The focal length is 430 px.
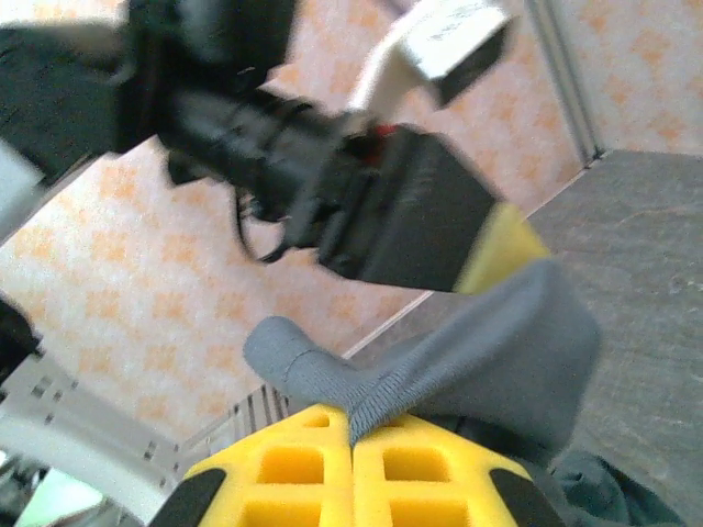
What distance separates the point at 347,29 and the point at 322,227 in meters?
0.549

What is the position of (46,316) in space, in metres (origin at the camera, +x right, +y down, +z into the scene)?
(-0.450, 0.083, 0.618)

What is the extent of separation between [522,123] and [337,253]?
69.8 centimetres

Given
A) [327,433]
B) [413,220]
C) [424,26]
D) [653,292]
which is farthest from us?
[653,292]

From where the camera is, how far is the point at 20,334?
33.7 centimetres

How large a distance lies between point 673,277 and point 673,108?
291mm

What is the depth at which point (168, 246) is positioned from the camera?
2.088ft

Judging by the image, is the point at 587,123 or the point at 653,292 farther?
the point at 587,123

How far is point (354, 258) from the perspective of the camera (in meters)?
0.164

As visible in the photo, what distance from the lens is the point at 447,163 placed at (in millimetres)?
149

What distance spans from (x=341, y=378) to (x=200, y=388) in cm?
71.7

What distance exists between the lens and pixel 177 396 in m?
0.718

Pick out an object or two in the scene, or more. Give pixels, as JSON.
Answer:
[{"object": "t-shirt", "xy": [483, 351]}]

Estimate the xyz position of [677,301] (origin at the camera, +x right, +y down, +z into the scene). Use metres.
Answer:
(0.341, 0.044, 0.451)

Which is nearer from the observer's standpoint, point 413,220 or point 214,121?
point 413,220

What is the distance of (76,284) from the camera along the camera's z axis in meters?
0.616

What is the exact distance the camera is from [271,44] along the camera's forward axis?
0.192 meters

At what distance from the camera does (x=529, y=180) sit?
2.594 feet
